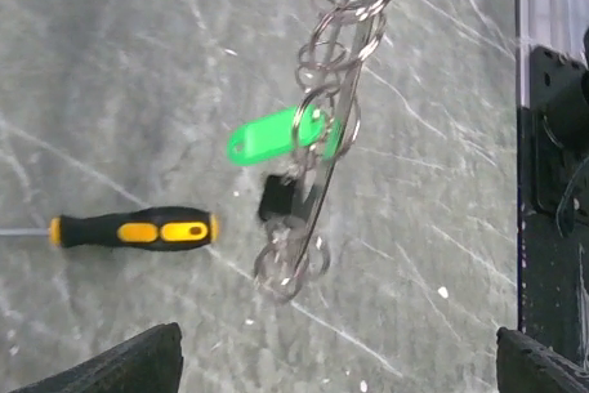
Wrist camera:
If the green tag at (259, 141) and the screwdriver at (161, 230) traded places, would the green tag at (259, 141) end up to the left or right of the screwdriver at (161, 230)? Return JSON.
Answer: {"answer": "left"}
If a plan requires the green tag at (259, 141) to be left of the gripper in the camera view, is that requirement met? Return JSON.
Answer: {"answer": "yes"}
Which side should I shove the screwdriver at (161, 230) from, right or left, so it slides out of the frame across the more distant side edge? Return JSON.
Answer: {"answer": "left"}
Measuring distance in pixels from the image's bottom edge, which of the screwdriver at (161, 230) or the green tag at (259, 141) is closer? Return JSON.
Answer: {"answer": "the screwdriver"}
